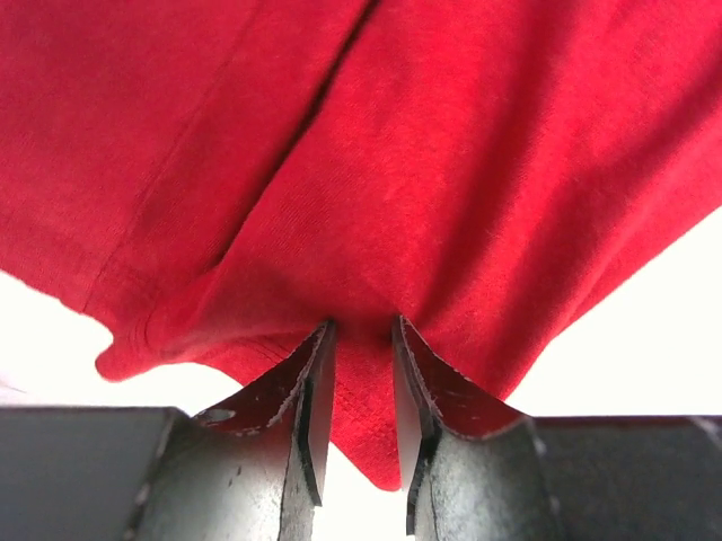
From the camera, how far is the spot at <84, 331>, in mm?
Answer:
The depth of the spot at <84, 331> is 149 mm.
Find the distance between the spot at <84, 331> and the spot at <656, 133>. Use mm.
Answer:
The estimated distance from the spot at <656, 133> to the spot at <84, 331> is 188 mm.
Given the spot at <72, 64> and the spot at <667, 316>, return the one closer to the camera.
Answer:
Comparing the spot at <72, 64> and the spot at <667, 316>, the smaller distance from the camera belongs to the spot at <72, 64>.
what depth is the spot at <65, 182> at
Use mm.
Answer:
The spot at <65, 182> appears at a camera distance of 116 mm.
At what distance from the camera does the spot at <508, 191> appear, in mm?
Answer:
The spot at <508, 191> lies at roughly 123 mm from the camera.
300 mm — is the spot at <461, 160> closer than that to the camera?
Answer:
yes
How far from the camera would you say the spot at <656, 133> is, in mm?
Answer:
Looking through the camera, the spot at <656, 133> is about 121 mm away.
